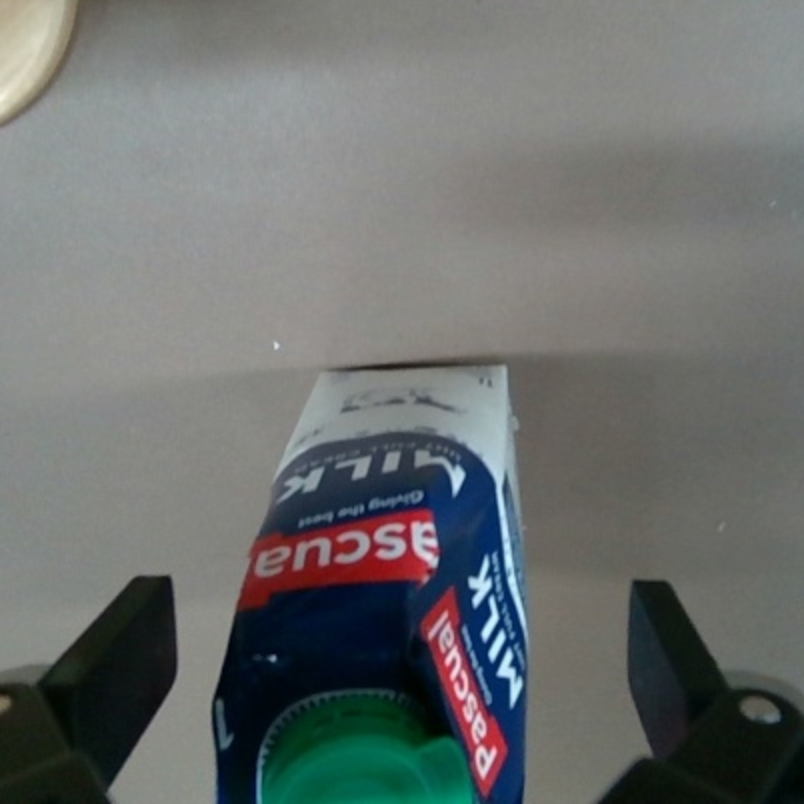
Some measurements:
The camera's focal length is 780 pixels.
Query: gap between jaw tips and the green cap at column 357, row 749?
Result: roughly 41 mm
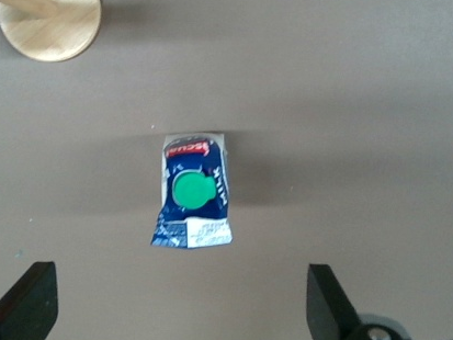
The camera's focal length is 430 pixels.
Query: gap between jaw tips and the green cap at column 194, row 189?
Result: roughly 198 mm
